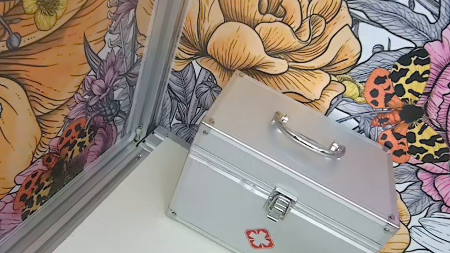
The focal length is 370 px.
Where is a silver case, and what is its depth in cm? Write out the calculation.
Pixel: (245, 163)
Edge pixels: (195, 138), (386, 241)
Size in the image = √((386 - 195)² + (241 - 138)²) = 217 px
True size ≈ 24.7 cm
Distance from the camera = focal length × true size / size in the image = 370 × 24.7 / 217 = 42.1 cm
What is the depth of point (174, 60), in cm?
61.0
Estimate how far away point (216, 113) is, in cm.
44.6
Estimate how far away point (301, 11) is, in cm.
49.6
